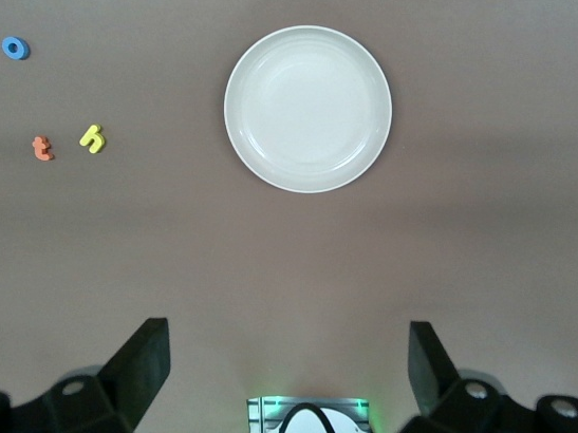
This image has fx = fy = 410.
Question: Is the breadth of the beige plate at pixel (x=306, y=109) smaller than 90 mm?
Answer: nope

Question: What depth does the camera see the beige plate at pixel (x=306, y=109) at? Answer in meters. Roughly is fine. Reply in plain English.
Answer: The camera sees the beige plate at pixel (x=306, y=109) at a depth of 0.50 m.

